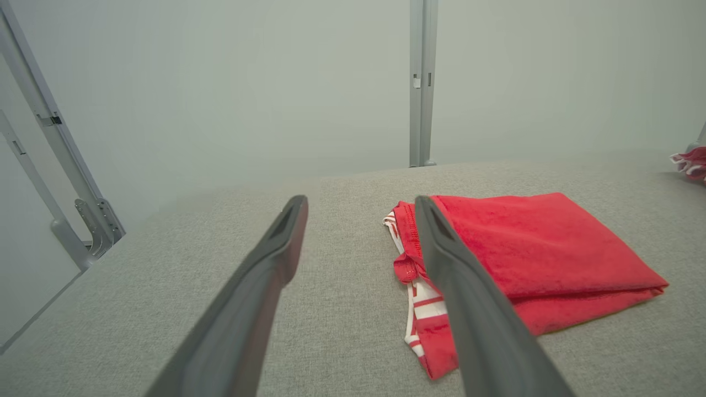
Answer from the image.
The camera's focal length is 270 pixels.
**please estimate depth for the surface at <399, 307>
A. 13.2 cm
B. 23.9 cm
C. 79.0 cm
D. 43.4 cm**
B. 23.9 cm

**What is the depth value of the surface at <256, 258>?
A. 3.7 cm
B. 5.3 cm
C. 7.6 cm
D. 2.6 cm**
C. 7.6 cm

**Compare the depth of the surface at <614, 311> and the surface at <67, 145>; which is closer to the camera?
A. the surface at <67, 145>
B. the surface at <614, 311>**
B. the surface at <614, 311>

